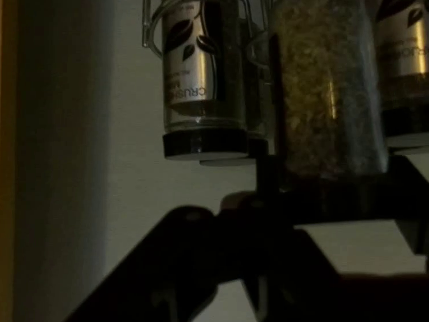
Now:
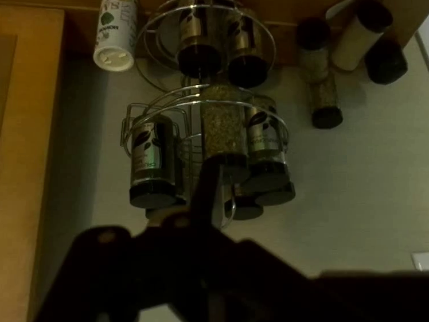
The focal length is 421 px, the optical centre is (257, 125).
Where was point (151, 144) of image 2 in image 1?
[195, 49]
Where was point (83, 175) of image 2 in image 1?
[88, 76]
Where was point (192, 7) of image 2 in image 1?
out of view
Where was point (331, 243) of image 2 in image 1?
out of view
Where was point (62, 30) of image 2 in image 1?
out of view
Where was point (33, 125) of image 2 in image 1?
out of view
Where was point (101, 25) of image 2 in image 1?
out of view
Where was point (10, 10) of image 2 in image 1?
out of view
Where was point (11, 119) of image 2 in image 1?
out of view
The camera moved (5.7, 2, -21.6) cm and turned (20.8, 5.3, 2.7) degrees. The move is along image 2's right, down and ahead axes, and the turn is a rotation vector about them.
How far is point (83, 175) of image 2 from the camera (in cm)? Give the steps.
Match in image 1: (88, 76)
Lens distortion: small
Corrected for the turn = (88, 76) rotated by (-20.8, -5.3, -2.7) degrees = (36, 242)
Parallax in y = 242 - 175 = 67 px
Pixels from centre = 242 - 125 = 117 px
Depth = (focal length · move down - pixels from centre · move ahead) / parallax = (421 · 2 - 117 · (-21.6)) / 67 = (842 - (-2527.2)) / 67 = 3369.2 / 67 = 50.3 cm
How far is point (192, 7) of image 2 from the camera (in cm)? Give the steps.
Match in image 1: out of view, so can't triangulate
Estimated depth ≈ 45.1 cm
